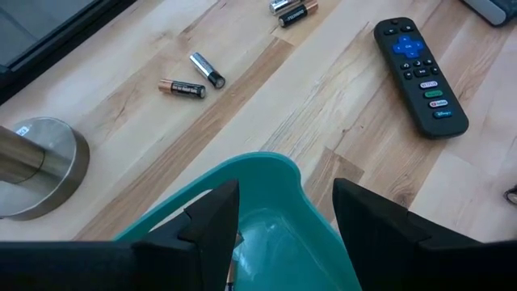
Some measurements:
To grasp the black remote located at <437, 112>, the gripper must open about 4.1 centimetres.
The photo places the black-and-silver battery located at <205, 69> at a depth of 27.6 centimetres.
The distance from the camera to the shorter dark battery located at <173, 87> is 26.9 centimetres.
